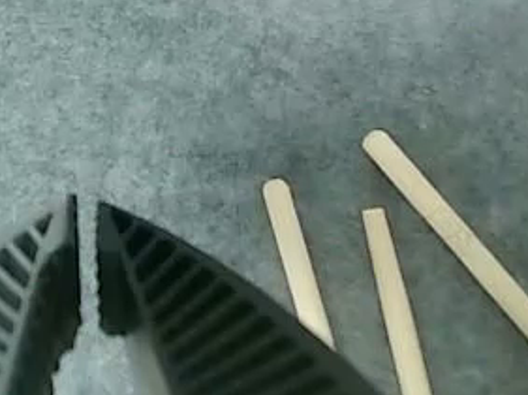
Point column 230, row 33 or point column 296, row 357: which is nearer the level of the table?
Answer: Point column 230, row 33.
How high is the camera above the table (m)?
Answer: 0.188 meters.
